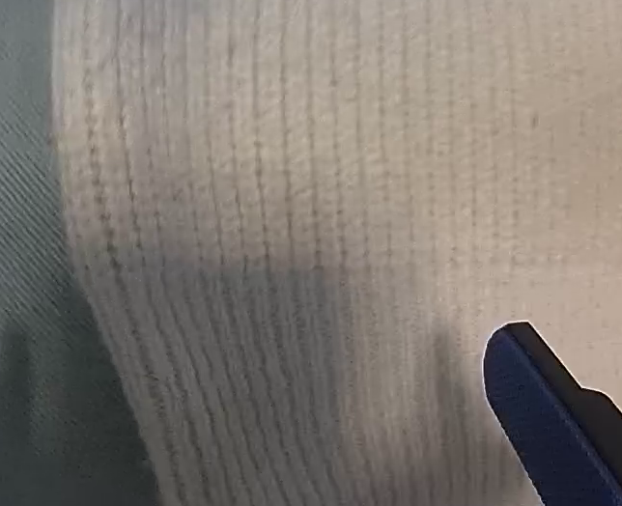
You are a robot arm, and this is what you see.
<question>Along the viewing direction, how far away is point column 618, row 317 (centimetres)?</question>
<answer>14.9</answer>
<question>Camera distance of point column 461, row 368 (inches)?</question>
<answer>5.3</answer>
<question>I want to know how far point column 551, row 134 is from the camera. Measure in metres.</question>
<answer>0.141</answer>
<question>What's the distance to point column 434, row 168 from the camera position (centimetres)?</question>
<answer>13.1</answer>
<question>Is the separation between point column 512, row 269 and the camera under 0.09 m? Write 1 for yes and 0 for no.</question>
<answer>0</answer>
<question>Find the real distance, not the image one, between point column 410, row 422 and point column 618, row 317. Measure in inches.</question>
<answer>2.6</answer>
